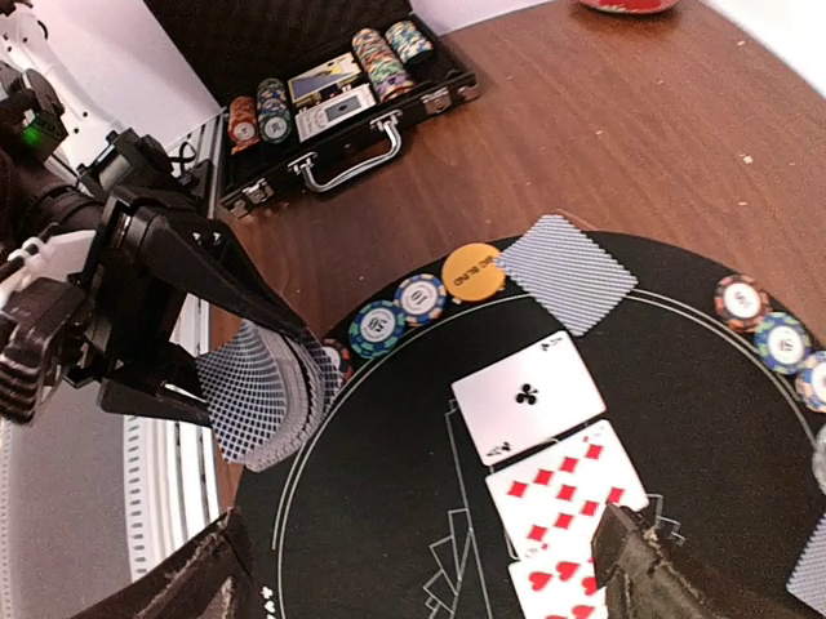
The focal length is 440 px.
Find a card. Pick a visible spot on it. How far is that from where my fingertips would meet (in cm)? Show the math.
Where the fingertips would meet: pixel (426, 540), depth ≈ 9.2 cm
Card: pixel (534, 393), depth ≈ 27.2 cm
Ahead = object depth - fingertip depth = 27.2 - 9.2 = 18.0 cm
Right of the fingertips ≈ 7.3 cm
Down from the fingertips ≈ 0.2 cm
Distance = sqrt(ahead^2 + right^2 + down^2) = sqrt(18.0^2 + 7.3^2 + 0.2^2) = 19.4 cm
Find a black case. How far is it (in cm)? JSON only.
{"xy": [236, 44], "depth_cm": 46.7}
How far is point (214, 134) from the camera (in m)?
0.562
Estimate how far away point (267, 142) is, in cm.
46.9
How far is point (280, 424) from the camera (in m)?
0.164
